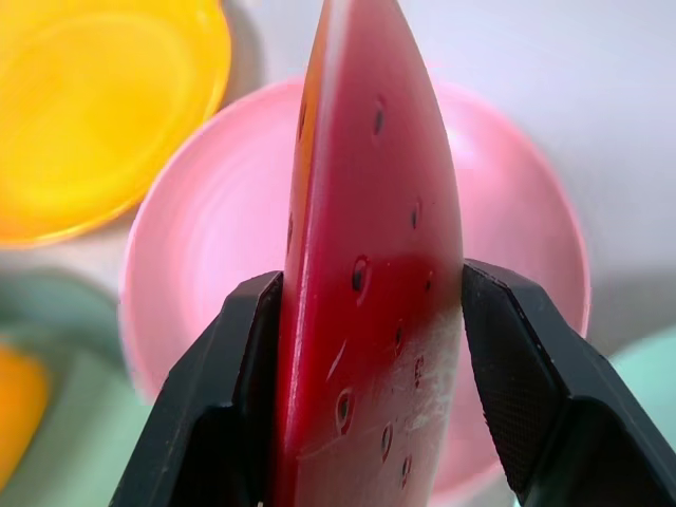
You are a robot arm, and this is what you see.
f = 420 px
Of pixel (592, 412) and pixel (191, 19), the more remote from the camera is pixel (191, 19).
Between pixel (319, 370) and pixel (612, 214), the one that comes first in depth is pixel (319, 370).
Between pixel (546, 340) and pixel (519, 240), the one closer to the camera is pixel (546, 340).
